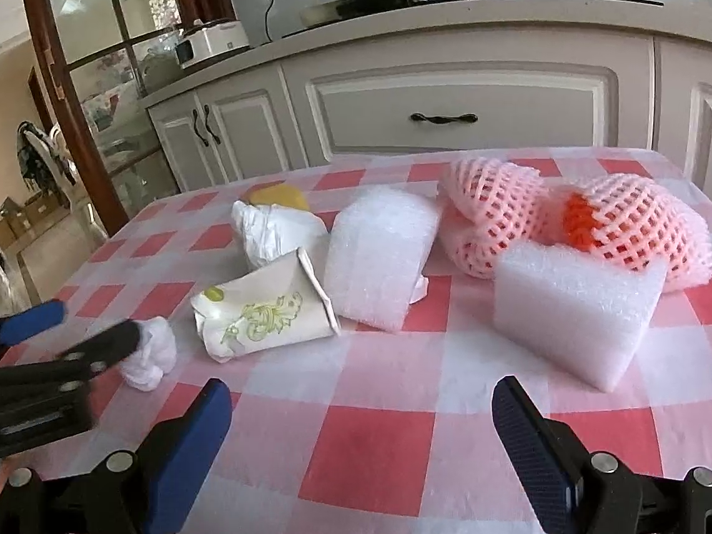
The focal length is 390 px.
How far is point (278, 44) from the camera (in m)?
0.695
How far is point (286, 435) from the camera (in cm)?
19.1
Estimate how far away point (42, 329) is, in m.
0.201
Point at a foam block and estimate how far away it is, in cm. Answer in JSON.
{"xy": [576, 310], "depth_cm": 15.9}
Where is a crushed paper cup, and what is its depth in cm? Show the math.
Position in the image: (273, 307)
Edges: (246, 275), (277, 346)
Size in pixels = √((277 − 246)² + (346 − 275)²) = 77 px
Actual size ≈ 4.5 cm
Depth = focal length × actual size / size in pixels = 390 × 4.5 / 77 = 22.8 cm
